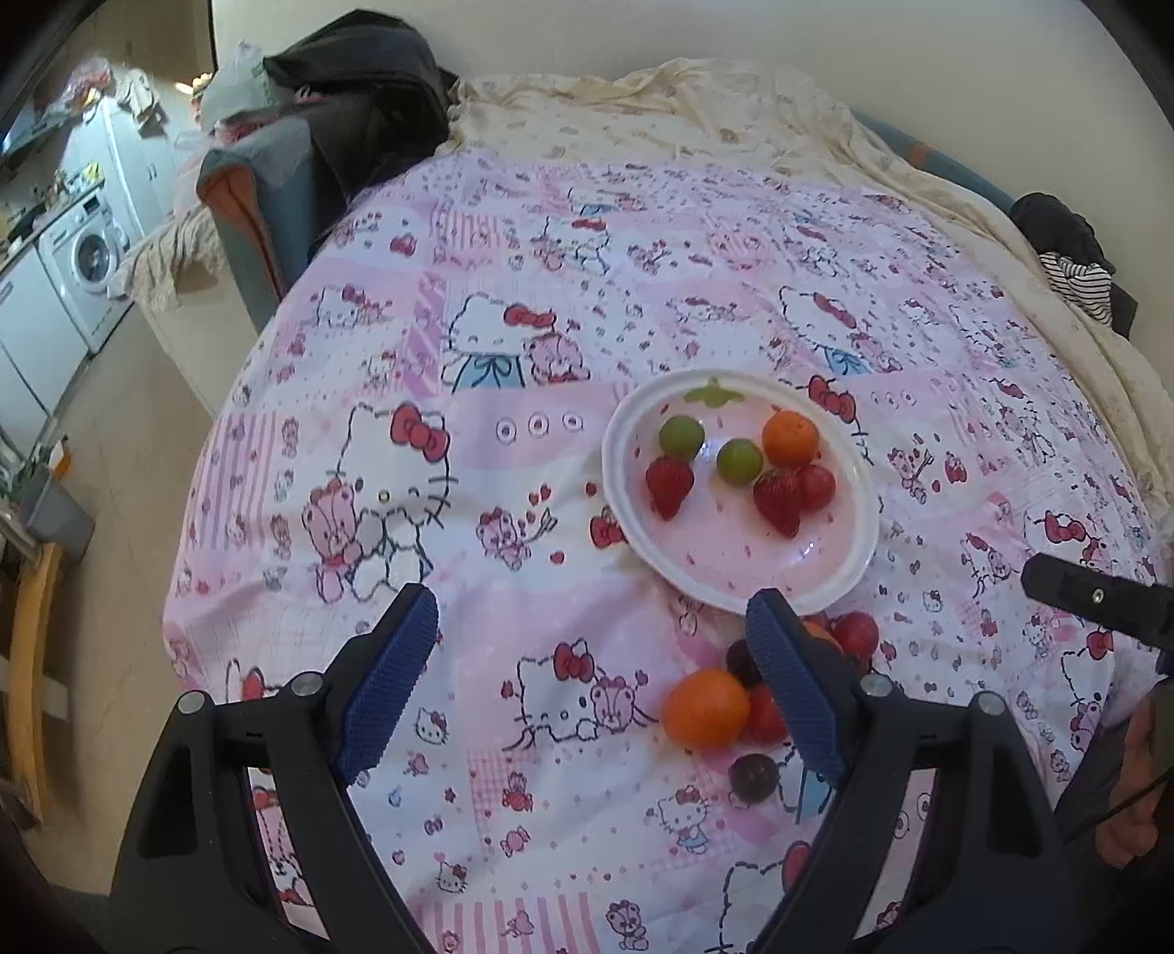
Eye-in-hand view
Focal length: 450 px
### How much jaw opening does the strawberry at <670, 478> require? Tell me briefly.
I'd put it at 2.9 cm.

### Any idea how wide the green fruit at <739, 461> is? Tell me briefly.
About 3.0 cm, judging by the image.

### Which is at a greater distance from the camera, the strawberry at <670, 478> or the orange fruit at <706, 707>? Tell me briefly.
Probably the strawberry.

